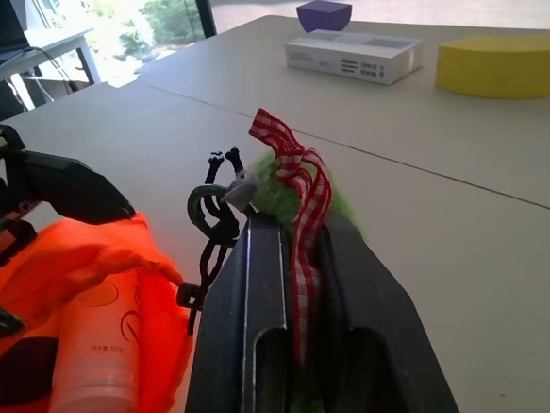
<question>Tell me how far it is between point 464,205 and the red-checked ribbon seen at 295,178. Roughly is fine.</question>
<answer>Point 464,205 and the red-checked ribbon seen at 295,178 sit about 25 centimeters from each other.</answer>
<question>Need the farther of point 464,205 and the red-checked ribbon seen at 295,178 from the camera.</question>
<answer>Of point 464,205 and the red-checked ribbon seen at 295,178, the more distant from the viewpoint is point 464,205.</answer>
<question>Quick one: depth of point 469,255? Roughly is fine.</question>
<answer>From the look of it, point 469,255 is 25 centimeters from the camera.</answer>
<question>What distance is point 324,215 from the camera at? Roughly is fine.</question>
<answer>The distance from the camera to point 324,215 is 8 centimeters.</answer>
<question>If I drew a straight line from point 96,332 to point 469,255, how long would it be? Roughly is fine.</question>
<answer>As the crow flies, point 96,332 to point 469,255 is 23 centimeters.</answer>
<question>From where this photo was taken, how far away is point 305,379? Roughly is fine.</question>
<answer>Along the camera's viewing axis, point 305,379 is 7 centimeters out.</answer>
